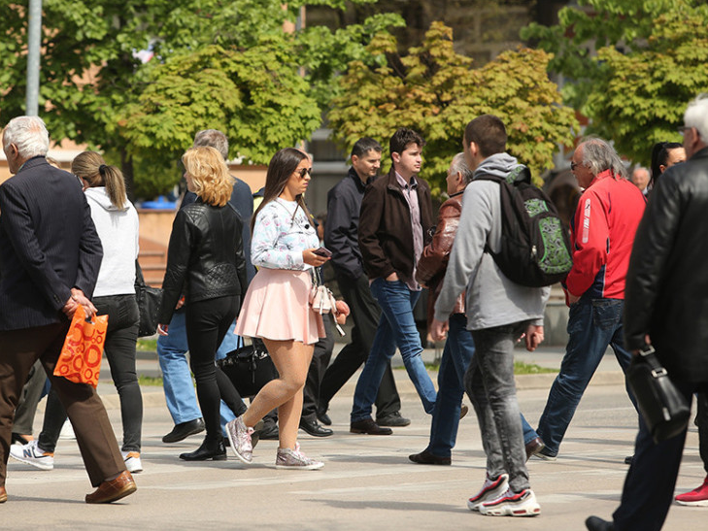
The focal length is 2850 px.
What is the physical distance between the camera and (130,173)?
41.1m

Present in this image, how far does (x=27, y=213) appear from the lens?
47.0 ft

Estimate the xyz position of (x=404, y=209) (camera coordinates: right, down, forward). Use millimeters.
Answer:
(362, -403, 20405)

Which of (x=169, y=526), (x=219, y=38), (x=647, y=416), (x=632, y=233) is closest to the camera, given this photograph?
(x=647, y=416)

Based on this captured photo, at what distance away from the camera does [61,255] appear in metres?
14.5

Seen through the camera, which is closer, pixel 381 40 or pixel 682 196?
pixel 682 196

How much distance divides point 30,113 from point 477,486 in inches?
613

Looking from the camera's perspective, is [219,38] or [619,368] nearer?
[619,368]

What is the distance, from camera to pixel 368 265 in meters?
20.2

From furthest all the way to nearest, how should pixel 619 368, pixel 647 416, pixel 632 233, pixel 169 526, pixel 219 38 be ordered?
pixel 219 38 > pixel 619 368 > pixel 632 233 > pixel 169 526 > pixel 647 416

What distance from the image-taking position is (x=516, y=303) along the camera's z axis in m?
13.8

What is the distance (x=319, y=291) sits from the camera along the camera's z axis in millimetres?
16892

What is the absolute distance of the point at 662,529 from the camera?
42.3 ft

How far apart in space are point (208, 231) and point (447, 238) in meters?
1.66

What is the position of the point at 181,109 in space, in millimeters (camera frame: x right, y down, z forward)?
(-1966, -1778, 32409)

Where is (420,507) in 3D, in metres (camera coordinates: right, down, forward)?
(0.33, 1.20, 14.18)

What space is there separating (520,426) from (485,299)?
2.09ft

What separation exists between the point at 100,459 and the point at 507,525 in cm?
230

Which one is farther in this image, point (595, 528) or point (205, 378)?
point (205, 378)

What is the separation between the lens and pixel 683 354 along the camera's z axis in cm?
1090

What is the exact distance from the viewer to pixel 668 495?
436 inches

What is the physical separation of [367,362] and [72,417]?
21.9ft

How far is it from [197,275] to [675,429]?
7.28 m
